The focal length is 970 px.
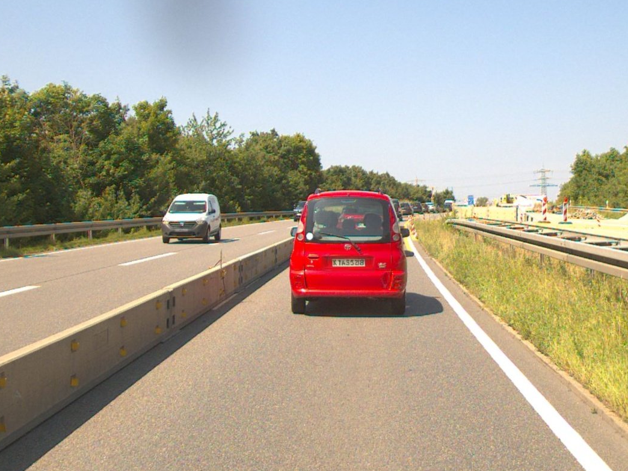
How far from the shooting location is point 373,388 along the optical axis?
809cm

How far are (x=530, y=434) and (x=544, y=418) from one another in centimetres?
40

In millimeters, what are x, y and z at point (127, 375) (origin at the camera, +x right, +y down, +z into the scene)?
(-1641, 1170, 8712)

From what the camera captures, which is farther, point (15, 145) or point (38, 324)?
point (15, 145)

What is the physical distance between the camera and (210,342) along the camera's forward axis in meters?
10.8

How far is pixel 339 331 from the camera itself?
11.6 metres

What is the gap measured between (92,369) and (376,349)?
11.0 ft

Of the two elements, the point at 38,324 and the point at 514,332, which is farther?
the point at 38,324

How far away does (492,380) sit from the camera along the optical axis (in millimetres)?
8438

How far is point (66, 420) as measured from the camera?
272 inches

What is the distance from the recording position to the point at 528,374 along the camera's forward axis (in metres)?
8.70

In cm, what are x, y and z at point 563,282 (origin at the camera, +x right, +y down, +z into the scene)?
(346, 62, 1333)

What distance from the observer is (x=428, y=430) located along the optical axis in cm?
659

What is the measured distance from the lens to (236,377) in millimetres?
8647

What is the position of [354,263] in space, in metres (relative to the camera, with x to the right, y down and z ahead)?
(0.54, 0.36, 13.05)

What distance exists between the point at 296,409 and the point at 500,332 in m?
4.81

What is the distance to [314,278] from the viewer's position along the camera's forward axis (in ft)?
42.8

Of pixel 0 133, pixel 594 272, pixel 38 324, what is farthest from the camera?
pixel 0 133

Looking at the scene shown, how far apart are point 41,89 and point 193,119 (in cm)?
2007

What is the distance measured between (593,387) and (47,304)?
937 cm

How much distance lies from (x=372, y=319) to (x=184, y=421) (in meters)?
6.16

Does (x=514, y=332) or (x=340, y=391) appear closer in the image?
(x=340, y=391)

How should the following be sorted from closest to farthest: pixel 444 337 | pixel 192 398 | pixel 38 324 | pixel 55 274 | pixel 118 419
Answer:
pixel 118 419 → pixel 192 398 → pixel 444 337 → pixel 38 324 → pixel 55 274
